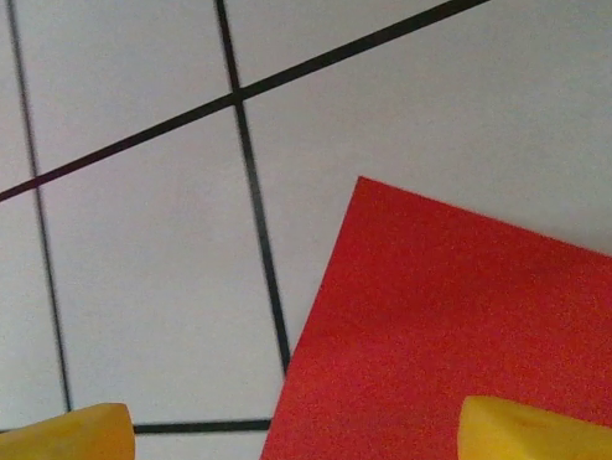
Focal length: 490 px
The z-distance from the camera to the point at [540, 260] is 4.5 inches.
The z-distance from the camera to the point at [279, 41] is 5.7 inches.
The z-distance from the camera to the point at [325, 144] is 5.5 inches.
